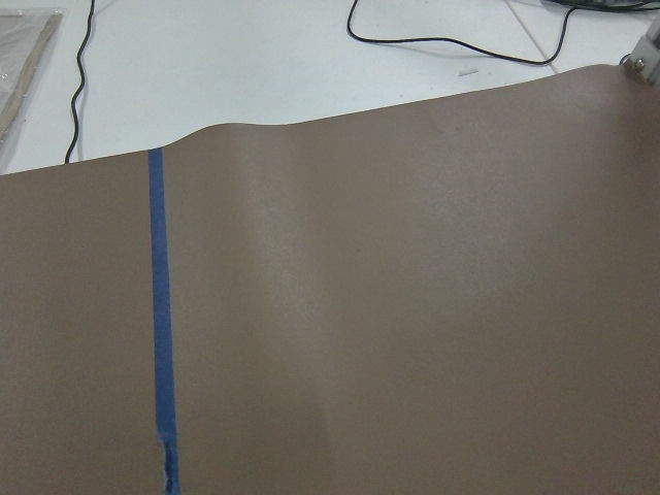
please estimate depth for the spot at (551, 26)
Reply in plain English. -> The camera sees the spot at (551, 26) at a depth of 57.8 centimeters.
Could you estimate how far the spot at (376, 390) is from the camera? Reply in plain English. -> Looking through the camera, the spot at (376, 390) is about 25.3 centimeters away.
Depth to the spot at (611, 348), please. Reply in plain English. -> Seen from the camera, the spot at (611, 348) lies at a depth of 26.2 centimeters.
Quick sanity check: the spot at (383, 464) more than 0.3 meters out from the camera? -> no
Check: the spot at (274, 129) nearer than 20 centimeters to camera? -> no
